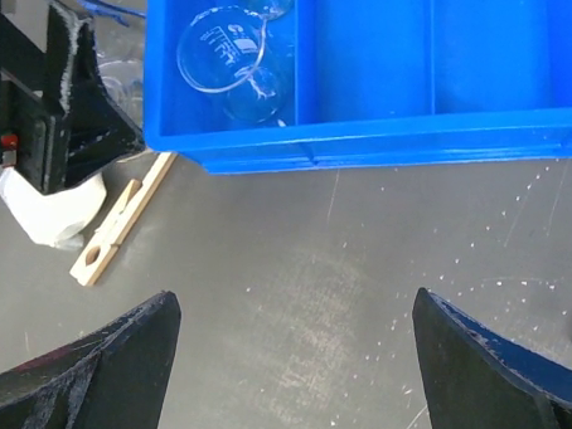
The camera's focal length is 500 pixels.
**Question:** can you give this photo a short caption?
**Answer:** a wrist camera view of a blue tray with glassware and a wooden clamp on a worn grey surface.

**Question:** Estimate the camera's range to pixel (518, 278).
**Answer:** 32.0 cm

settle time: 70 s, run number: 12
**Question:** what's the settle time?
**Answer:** 70 s

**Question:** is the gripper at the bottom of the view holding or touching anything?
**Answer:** no, its two dark fingers are open with nothing between them.

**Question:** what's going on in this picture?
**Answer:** a gripper's open fingers are over a scuffed grey surface with a blue divided tray holding clear glassware, a wooden clamp, a white item and a black mechanical part nearby.

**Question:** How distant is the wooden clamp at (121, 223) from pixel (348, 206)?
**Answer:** 17.4 cm

